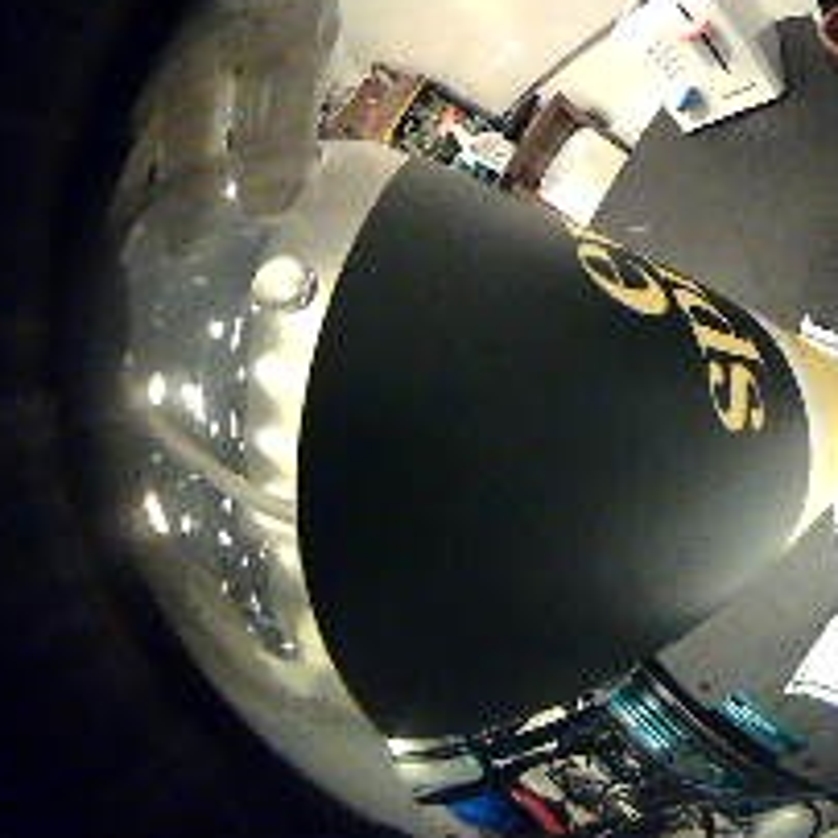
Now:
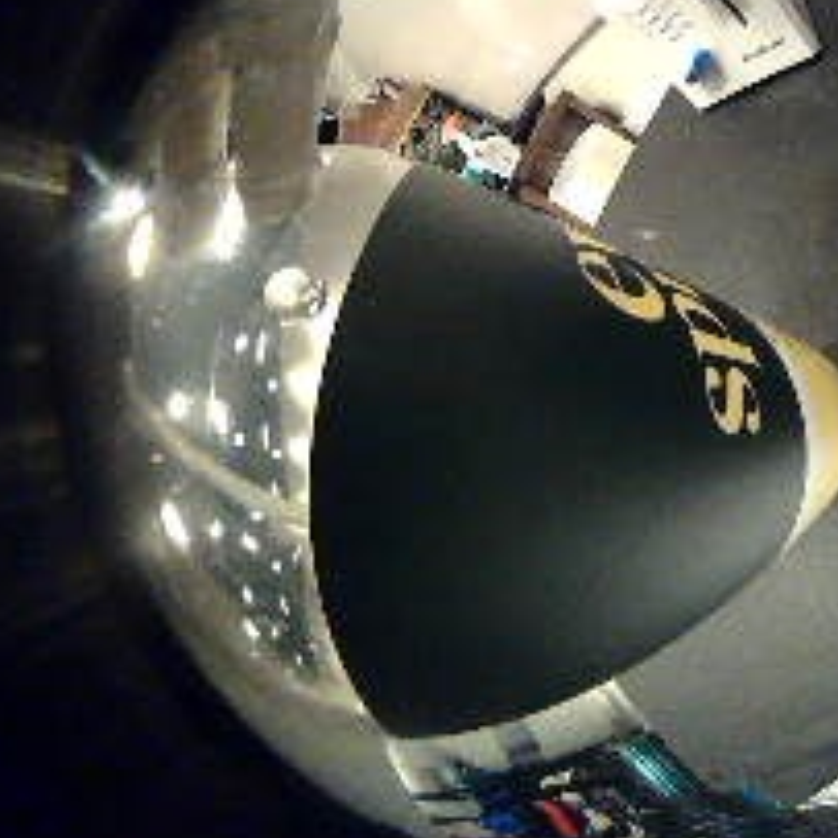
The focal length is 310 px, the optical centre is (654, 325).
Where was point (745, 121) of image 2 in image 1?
[724, 146]
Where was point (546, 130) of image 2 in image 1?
[539, 129]
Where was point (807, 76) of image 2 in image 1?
[773, 113]
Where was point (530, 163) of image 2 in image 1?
[522, 159]
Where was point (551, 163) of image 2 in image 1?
[541, 160]
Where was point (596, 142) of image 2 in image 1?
[588, 146]
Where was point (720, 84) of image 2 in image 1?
[703, 114]
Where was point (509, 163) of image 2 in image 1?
[502, 158]
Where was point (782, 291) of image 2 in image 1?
[738, 271]
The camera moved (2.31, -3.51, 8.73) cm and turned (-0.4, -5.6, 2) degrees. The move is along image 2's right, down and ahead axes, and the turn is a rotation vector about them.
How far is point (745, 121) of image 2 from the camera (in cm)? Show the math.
Same point in image 1: (724, 146)
Lens distortion: too large to triangulate
Estimated depth: about 27.0 cm
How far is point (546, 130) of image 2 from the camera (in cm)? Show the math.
Same point in image 1: (539, 129)
Lens distortion: too large to triangulate
Estimated depth: about 87.7 cm
